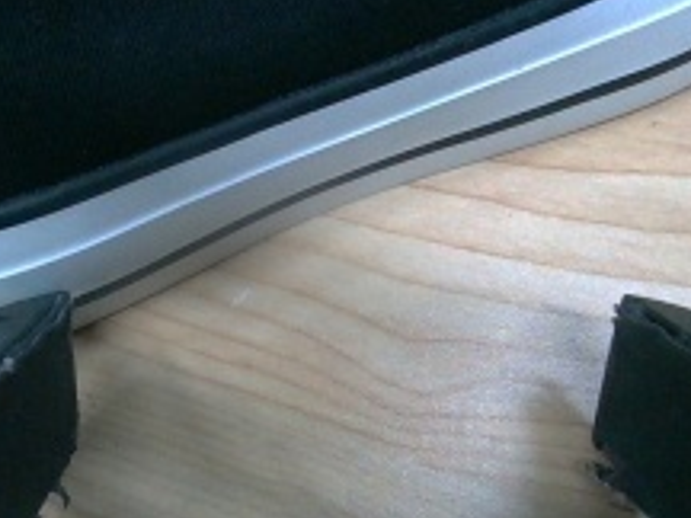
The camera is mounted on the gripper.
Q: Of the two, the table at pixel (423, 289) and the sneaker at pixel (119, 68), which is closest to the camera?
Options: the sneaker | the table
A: the sneaker
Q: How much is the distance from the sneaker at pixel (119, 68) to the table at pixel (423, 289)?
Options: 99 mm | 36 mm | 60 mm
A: 60 mm
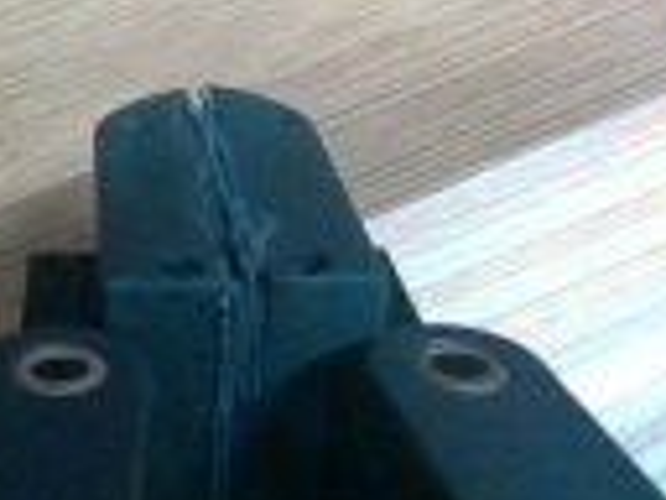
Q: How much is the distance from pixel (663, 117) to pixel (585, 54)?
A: 11 mm
